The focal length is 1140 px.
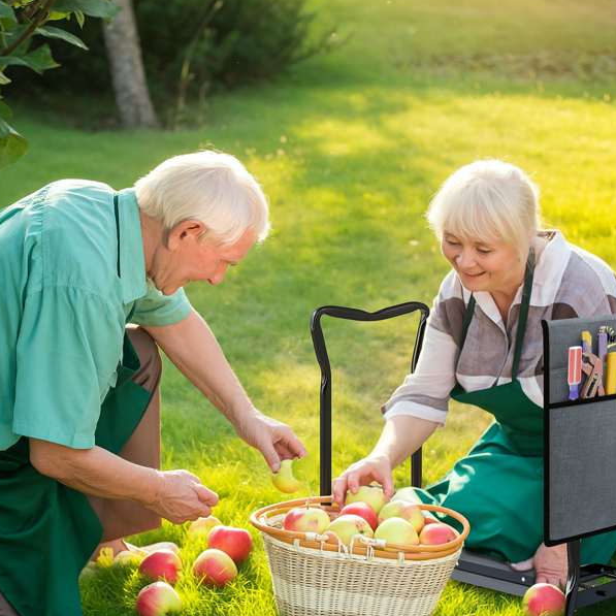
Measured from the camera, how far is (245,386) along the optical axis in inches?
228

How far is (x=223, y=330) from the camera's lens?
665 cm

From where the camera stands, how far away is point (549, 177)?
9708 millimetres

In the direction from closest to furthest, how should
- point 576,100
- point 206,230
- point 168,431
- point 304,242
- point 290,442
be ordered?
1. point 206,230
2. point 290,442
3. point 168,431
4. point 304,242
5. point 576,100

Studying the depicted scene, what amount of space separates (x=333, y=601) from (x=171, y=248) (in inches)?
41.9

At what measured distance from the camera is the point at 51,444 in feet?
9.58

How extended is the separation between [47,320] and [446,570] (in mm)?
1259

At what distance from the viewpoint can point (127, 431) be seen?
3.50 meters

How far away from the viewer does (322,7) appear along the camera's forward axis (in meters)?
20.1

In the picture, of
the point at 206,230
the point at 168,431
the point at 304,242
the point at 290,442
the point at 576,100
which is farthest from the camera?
the point at 576,100

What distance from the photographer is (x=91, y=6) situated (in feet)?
8.86

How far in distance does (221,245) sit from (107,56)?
36.4ft

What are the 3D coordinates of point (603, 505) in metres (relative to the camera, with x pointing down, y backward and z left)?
(0.57, -3.27, -0.86)

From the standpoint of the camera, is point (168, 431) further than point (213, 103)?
No

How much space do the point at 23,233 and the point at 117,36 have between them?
10.0 m

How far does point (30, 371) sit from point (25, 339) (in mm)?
86

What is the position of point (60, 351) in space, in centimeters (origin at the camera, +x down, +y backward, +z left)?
(11, -288, 62)

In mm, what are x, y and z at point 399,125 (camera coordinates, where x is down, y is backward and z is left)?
(-1961, -12253, -987)

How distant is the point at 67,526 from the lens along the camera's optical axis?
3.28m

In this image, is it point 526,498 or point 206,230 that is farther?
point 526,498

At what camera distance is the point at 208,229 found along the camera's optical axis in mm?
2999

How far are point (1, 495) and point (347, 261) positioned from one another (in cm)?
495

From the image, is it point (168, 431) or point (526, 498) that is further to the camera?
point (168, 431)
